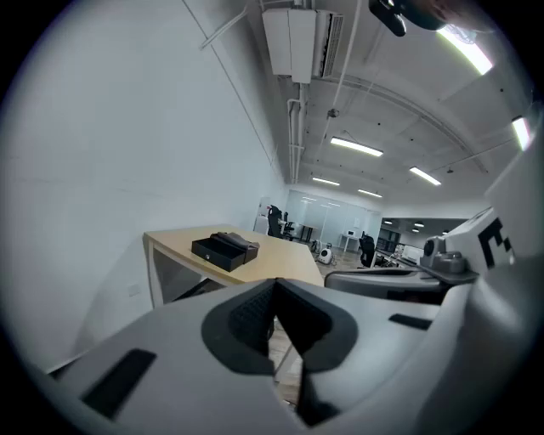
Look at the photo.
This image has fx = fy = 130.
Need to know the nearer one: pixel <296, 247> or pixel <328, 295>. Pixel <328, 295>
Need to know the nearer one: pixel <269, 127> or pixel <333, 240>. Pixel <269, 127>
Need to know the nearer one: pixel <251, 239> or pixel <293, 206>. Pixel <251, 239>
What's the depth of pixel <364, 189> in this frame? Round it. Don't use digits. Four hundred thirty-nine centimetres
